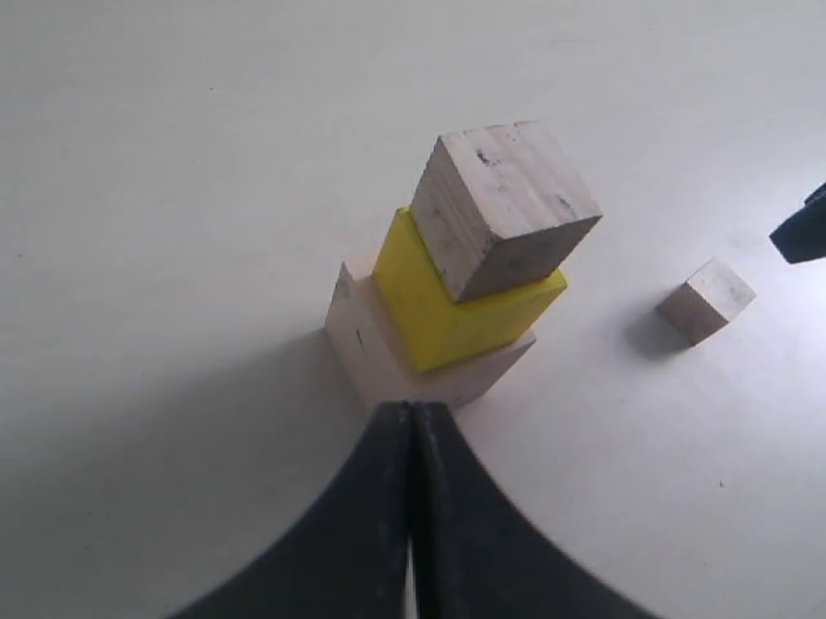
**longest dimension the small pale wood cube @ <715, 295>
(Unit: cm) Roughly is fine.**
5cm

**dist the yellow cube @ <445, 332> to the big pale wood cube @ <503, 206>, in cm? Roughly is fine.**
6cm

**Exceeds 4cm in width: the big pale wood cube @ <503, 206>?**
Yes

**Which is farther away in this picture, the big pale wood cube @ <503, 206> or the small pale wood cube @ <715, 295>?**
The small pale wood cube

**Give me the depth of the yellow cube @ <445, 332>. (Unit: cm) Roughly is fine.**
27cm

